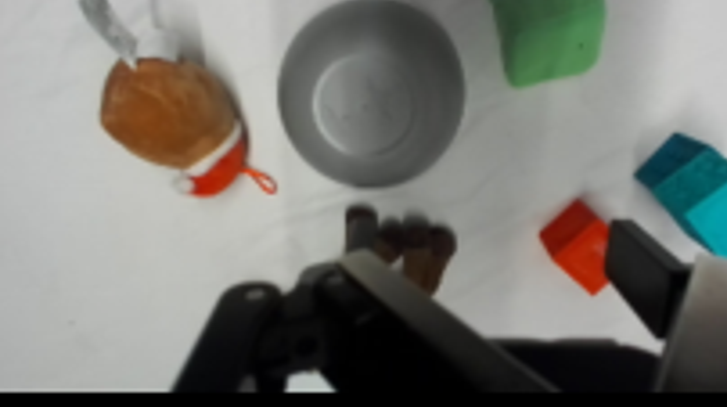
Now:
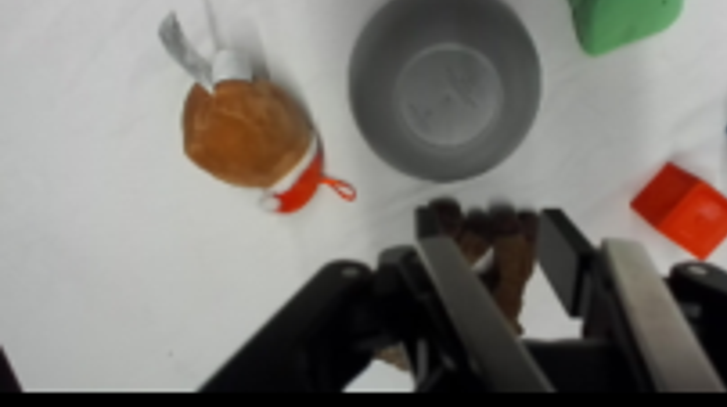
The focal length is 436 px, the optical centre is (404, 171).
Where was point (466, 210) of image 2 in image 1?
[382, 219]
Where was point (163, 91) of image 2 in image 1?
[96, 60]
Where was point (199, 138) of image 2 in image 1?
[114, 110]
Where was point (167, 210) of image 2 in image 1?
[85, 179]
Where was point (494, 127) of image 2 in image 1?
[408, 141]
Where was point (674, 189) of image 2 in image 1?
[575, 224]
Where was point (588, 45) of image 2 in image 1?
[512, 76]
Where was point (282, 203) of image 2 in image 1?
[196, 186]
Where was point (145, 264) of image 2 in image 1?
[55, 231]
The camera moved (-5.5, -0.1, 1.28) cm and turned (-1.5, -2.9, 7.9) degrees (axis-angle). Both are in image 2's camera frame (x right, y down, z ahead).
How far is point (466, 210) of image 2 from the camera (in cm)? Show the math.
Same point in image 1: (382, 219)
Lens distortion: small
Without the rotation = (382, 219) rotated by (1.5, 2.9, -7.9) degrees = (410, 209)
Shift in x = 410 - 466 = -56 px
Pixels from centre = 410 - 404 = 6 px
Depth = (focal length * move right - pixels from centre * move ahead) / shift = (436 * (-5.5) - 6 * 1.28) / (-56) = (-2398 - 7.68) / (-56) = -2405.68 / (-56) = 43.0 cm
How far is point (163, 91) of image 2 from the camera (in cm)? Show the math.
Same point in image 1: (96, 60)
Lens distortion: small
Without the rotation = (96, 60) rotated by (1.5, 2.9, -7.9) degrees = (114, 93)
Shift in x = 114 - 163 = -49 px
Pixels from centre = 114 - 404 = -290 px
Depth = (focal length * move right - pixels from centre * move ahead) / shift = (436 * (-5.5) - (-290) * 1.28) / (-49) = (-2398 - (-371.2)) / (-49) = -2026.8 / (-49) = 41.4 cm
